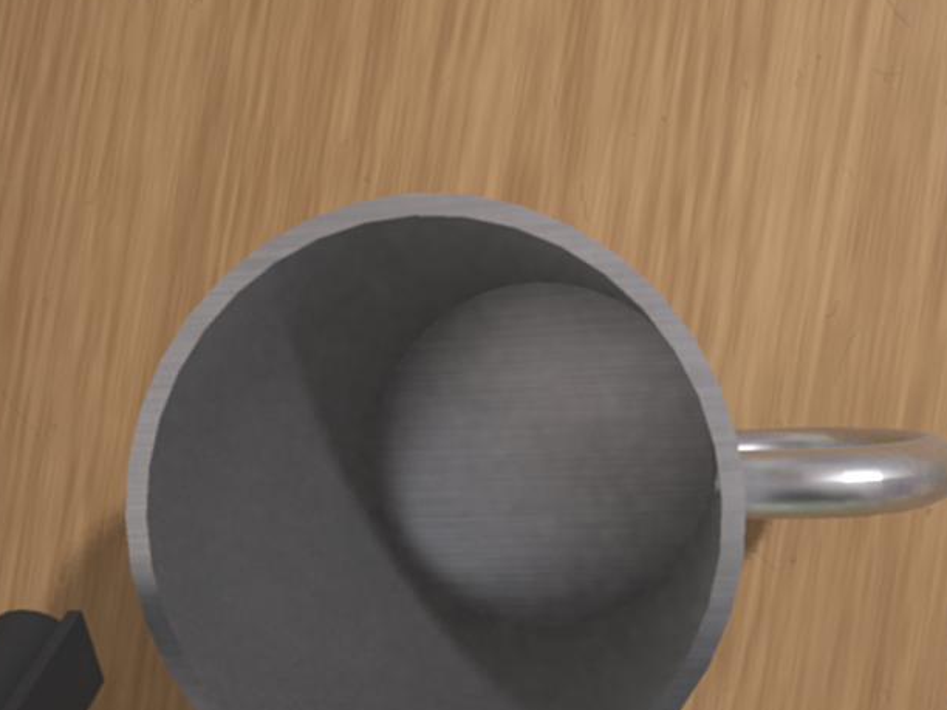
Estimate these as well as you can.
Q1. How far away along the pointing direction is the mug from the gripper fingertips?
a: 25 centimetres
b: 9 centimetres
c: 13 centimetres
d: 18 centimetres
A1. b

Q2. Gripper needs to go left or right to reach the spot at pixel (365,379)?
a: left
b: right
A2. a

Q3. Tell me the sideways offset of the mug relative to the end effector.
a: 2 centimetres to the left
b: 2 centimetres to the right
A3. a

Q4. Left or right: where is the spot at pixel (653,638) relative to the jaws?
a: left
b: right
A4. b

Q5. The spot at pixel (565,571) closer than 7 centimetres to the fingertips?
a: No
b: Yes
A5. a

